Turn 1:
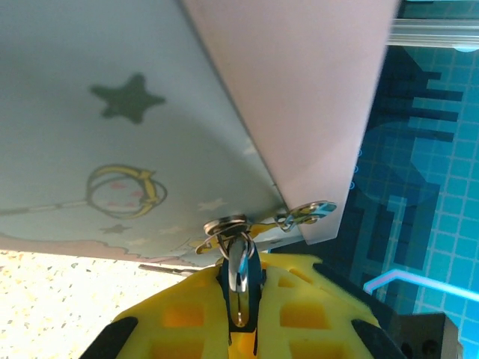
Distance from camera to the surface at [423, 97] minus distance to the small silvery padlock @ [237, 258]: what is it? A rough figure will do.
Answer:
54 cm
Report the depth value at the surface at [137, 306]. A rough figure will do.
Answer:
7 cm
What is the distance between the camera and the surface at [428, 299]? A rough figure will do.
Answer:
56 cm
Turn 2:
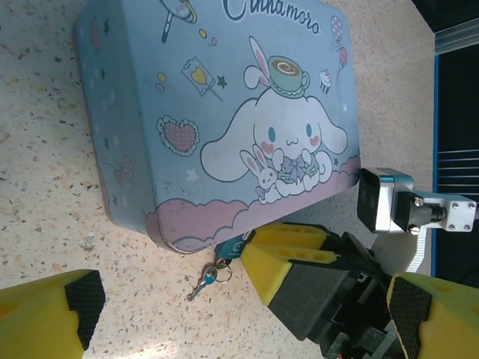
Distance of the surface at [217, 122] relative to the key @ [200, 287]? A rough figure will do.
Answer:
13 cm
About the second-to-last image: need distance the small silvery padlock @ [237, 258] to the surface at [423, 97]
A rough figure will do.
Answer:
69 cm
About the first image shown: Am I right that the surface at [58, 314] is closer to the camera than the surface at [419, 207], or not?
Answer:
yes
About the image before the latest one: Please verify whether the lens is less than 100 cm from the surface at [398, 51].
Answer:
yes
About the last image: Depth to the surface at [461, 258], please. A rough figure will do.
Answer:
61 cm
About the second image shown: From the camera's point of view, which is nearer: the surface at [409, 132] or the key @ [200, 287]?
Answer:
the key @ [200, 287]
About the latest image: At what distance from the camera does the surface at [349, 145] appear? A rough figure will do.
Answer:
21 cm
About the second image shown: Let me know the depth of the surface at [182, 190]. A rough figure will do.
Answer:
12 cm
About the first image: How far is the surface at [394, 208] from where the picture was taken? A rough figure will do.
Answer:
60 cm
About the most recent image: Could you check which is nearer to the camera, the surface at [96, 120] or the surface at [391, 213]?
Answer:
the surface at [96, 120]
